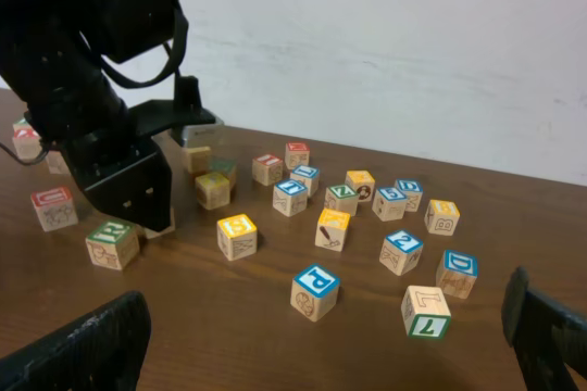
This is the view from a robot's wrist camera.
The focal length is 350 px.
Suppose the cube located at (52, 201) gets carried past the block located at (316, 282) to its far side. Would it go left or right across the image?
right

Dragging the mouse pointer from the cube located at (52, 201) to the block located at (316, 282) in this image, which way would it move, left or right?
right

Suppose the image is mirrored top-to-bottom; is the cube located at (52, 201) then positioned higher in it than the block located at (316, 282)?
no

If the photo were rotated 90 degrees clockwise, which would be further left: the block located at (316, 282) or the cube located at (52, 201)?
the block

